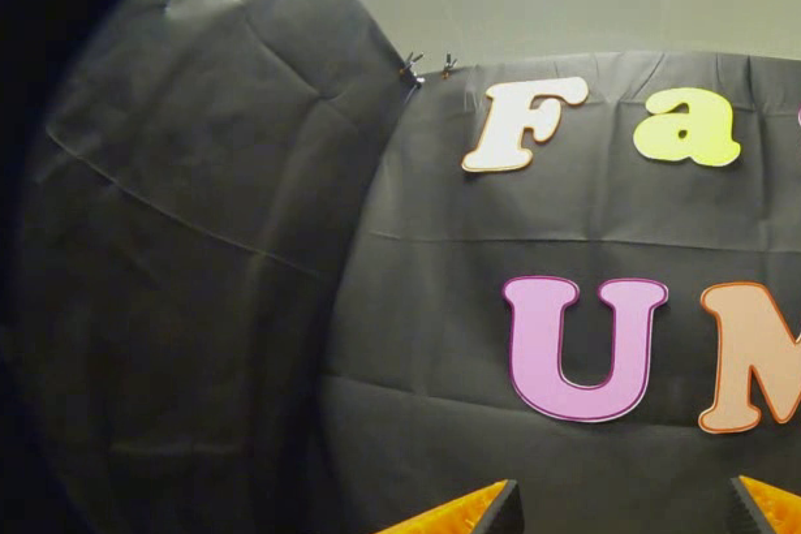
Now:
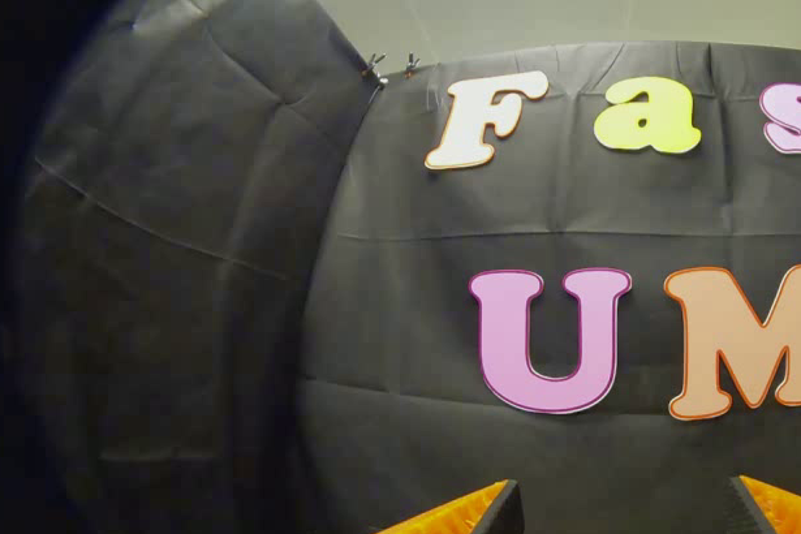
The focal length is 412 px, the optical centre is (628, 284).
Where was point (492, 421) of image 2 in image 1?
[520, 426]
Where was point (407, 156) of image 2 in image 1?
[443, 157]
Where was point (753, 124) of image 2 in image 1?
[792, 139]
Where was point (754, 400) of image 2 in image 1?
[783, 415]
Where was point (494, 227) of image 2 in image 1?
[530, 232]
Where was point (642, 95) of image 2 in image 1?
[682, 106]
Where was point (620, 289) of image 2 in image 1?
[656, 301]
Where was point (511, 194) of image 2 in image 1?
[549, 200]
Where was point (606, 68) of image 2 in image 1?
[646, 77]
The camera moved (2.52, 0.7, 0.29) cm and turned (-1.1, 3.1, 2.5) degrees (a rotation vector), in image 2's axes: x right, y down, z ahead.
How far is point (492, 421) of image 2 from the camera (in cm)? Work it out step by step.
In image 1: (520, 426)
Lens distortion: too large to triangulate
Estimated depth ≈ 67.2 cm
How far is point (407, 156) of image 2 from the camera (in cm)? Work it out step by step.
In image 1: (443, 157)
Lens distortion: too large to triangulate
Estimated depth ≈ 86.4 cm
